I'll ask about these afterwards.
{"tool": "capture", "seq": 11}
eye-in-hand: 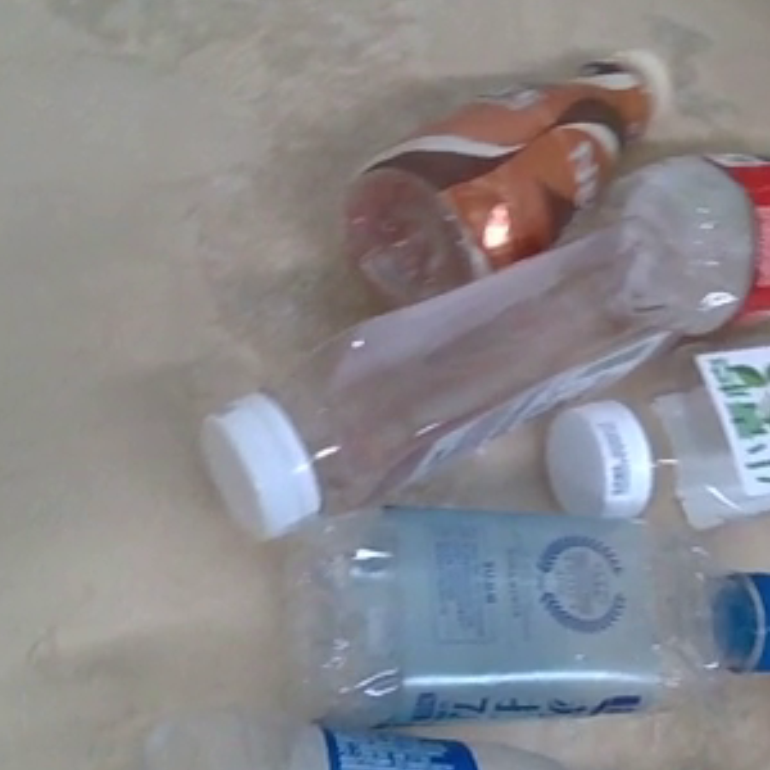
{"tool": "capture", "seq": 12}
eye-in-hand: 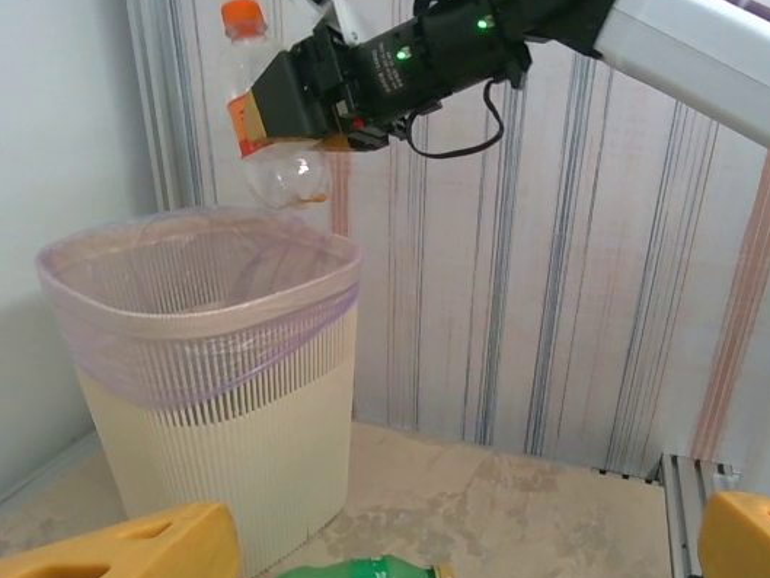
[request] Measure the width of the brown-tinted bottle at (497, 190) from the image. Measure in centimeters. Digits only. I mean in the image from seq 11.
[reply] 5.2
